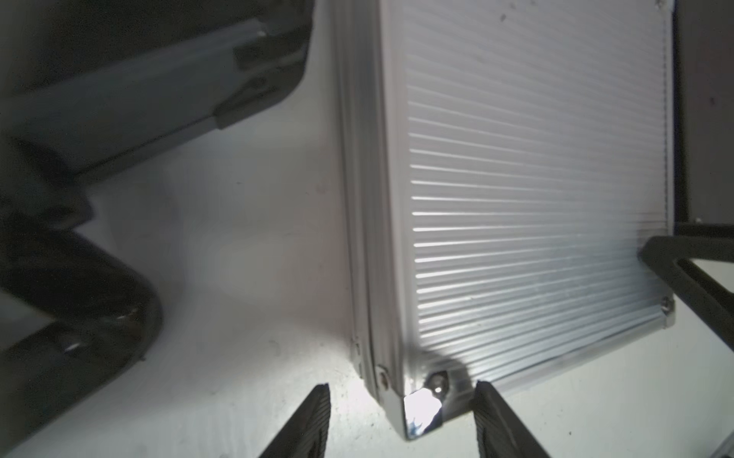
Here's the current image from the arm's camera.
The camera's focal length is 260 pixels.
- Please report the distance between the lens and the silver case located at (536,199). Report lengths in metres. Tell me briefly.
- That's 0.110 m.
